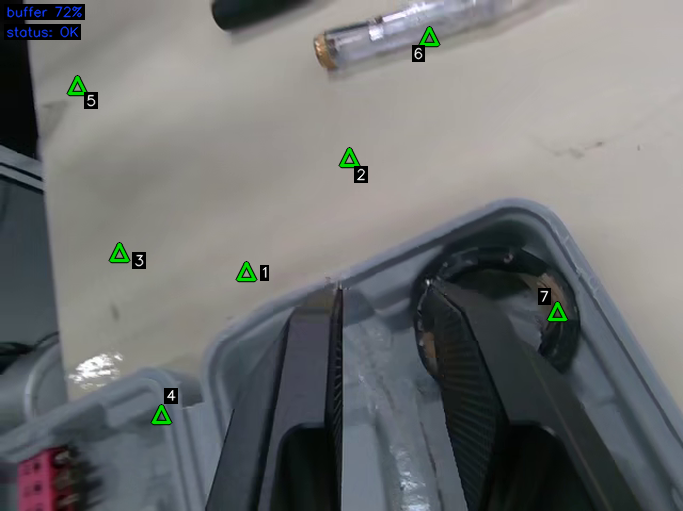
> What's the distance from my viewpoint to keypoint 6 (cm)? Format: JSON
{"value_cm": 16.7}
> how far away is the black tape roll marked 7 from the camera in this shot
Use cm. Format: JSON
{"value_cm": 11.4}
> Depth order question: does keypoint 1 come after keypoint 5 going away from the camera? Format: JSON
{"value": false}
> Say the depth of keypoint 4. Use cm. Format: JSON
{"value_cm": 14.1}
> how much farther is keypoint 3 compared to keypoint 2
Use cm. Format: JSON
{"value_cm": 3.1}
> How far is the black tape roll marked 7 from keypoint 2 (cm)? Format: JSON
{"value_cm": 9.6}
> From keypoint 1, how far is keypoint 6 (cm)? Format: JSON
{"value_cm": 11.9}
